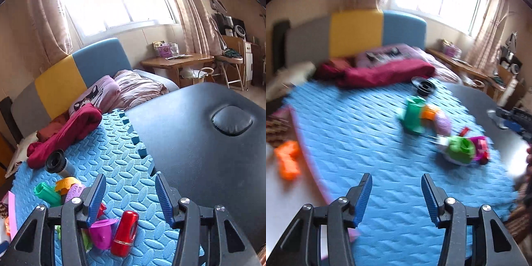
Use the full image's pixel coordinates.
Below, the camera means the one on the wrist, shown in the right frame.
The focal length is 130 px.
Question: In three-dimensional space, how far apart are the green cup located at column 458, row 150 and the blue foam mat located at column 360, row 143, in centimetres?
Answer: That's roughly 17.3 centimetres.

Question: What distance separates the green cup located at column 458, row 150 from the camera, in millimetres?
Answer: Maybe 200 millimetres.

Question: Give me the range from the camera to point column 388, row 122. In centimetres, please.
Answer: Looks like 26.3 centimetres.

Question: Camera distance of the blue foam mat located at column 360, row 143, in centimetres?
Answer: 21.6 centimetres or so.

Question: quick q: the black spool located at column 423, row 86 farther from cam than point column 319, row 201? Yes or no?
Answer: yes

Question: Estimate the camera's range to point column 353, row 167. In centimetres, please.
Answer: Point column 353, row 167 sits about 18.4 centimetres away.

